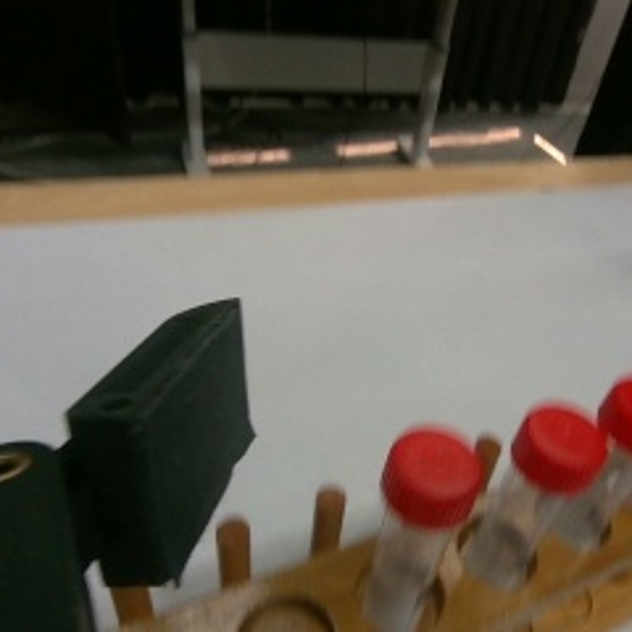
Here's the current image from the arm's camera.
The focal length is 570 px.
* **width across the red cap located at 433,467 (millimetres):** 20
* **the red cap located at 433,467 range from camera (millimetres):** 121
